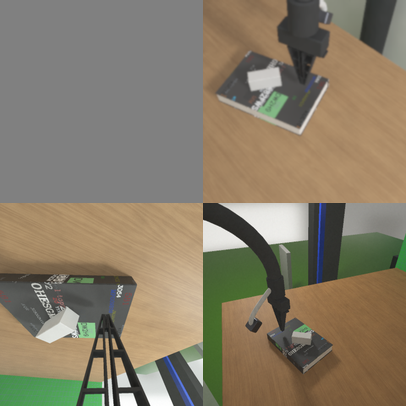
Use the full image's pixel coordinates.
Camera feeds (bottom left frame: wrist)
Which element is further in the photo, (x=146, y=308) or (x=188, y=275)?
(x=146, y=308)

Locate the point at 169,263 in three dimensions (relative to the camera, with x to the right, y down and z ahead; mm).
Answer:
(94, -57, 114)

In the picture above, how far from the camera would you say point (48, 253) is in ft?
0.35

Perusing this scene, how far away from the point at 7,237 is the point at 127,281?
155 mm

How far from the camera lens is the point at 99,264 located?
0.12m

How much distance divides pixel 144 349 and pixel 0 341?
0.48 meters

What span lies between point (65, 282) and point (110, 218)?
3.39 inches

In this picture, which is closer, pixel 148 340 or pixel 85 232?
pixel 85 232

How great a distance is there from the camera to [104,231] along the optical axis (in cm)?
9.4

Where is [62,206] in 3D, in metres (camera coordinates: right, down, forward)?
(-0.039, -0.098, 0.082)

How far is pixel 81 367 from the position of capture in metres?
0.46

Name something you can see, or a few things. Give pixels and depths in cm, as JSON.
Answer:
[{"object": "book", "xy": [71, 293], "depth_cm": 11.4}, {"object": "box", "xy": [58, 326], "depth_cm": 11.1}]

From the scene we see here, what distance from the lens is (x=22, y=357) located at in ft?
1.18

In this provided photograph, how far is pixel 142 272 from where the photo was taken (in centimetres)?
12.3

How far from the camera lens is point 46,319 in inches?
5.97

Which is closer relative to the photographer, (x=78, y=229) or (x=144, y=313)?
(x=78, y=229)

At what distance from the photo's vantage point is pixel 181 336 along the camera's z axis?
0.782 ft

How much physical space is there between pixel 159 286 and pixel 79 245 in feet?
0.45
